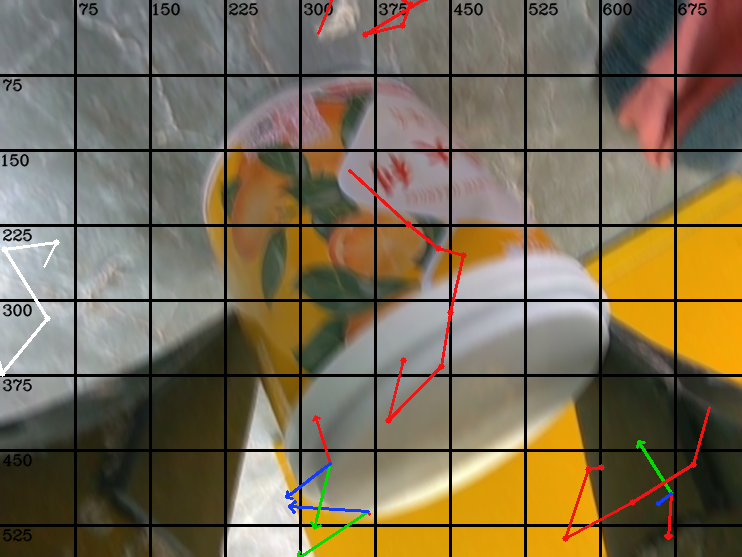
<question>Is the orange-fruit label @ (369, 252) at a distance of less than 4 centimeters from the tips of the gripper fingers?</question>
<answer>nope</answer>
